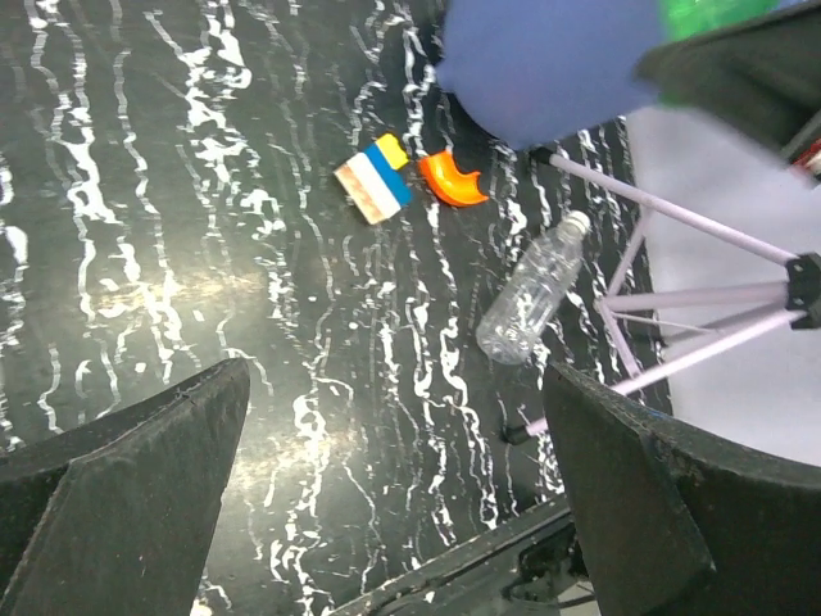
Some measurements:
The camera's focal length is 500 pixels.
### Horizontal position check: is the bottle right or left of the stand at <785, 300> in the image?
left

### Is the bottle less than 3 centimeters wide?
nope

